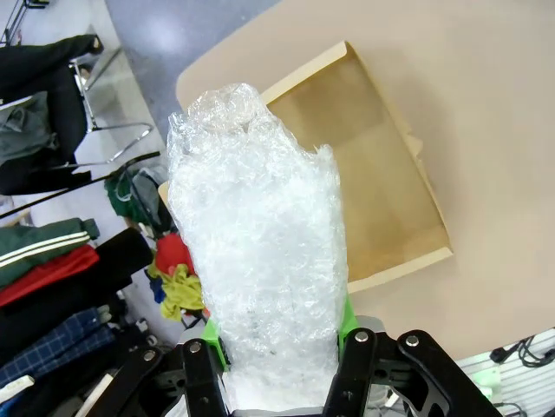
Point (185, 301) sits 154.9 cm from the camera.
The depth of the open box @ (373, 182) minus the depth of point (272, 360) comes out to 27.0 cm.
When point (49, 80) and point (107, 219) are compared by camera distance, the farther is point (107, 219).
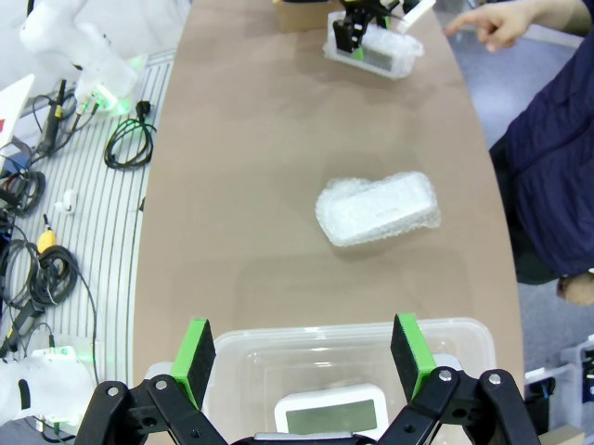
Point (332, 105) sits 56.3 cm from the camera.
The depth of point (538, 355) minus the depth of the clock @ (329, 413) comes out to 74.7 cm.
When point (42, 62) and point (248, 222) are compared by camera distance, the farther is point (42, 62).
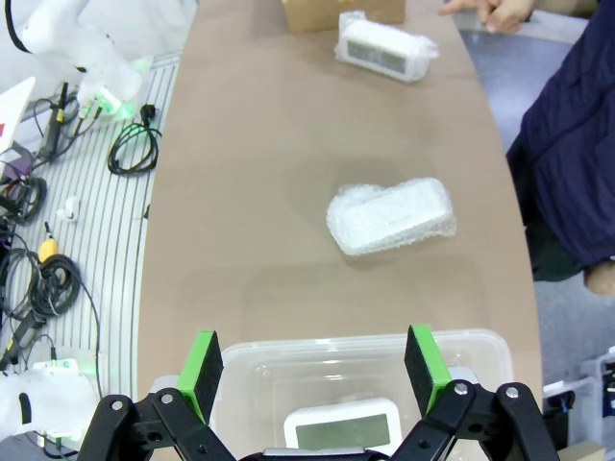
The bare white clock @ (341, 424) sits 36.9 cm from the camera.
The depth of point (532, 33) minus the depth of point (305, 230) comes out to 121.7 cm.
When point (292, 250) and point (184, 62) are compared by camera distance, the farther is point (184, 62).
